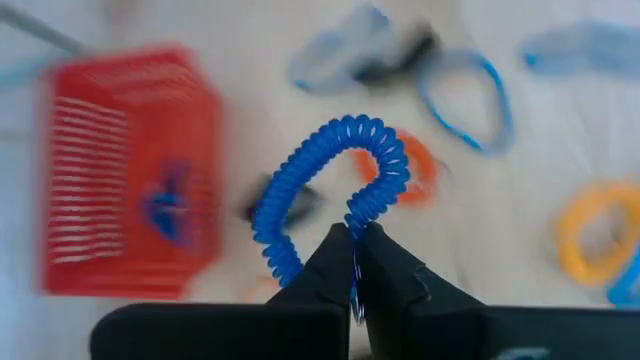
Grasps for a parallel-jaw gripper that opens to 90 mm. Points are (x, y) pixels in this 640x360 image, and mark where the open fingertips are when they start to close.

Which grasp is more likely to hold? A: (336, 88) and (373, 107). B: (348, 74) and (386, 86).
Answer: B

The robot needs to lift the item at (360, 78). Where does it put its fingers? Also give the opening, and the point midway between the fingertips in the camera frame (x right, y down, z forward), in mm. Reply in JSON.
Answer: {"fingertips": [[333, 60], [404, 96]], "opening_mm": 58, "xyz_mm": [31, -73, 225]}

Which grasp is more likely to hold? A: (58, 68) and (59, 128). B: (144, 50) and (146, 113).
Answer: B

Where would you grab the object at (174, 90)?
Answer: [[190, 159], [241, 156]]

